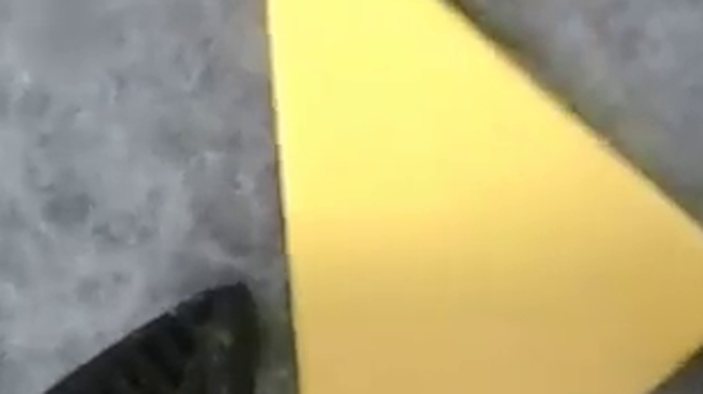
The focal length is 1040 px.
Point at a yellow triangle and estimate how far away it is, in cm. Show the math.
Location: (502, 287)
Endpoints: (290, 256), (691, 220)
Size in the image = sqrt((691 - 290)^2 + (256 - 220)^2) = 403 px
True size: about 4.2 cm
Depth = focal length * true size / size in the image = 1040 * 4.2 / 403 = 10.8 cm
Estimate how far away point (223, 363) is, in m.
0.107
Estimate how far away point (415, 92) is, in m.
0.102
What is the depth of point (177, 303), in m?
0.116
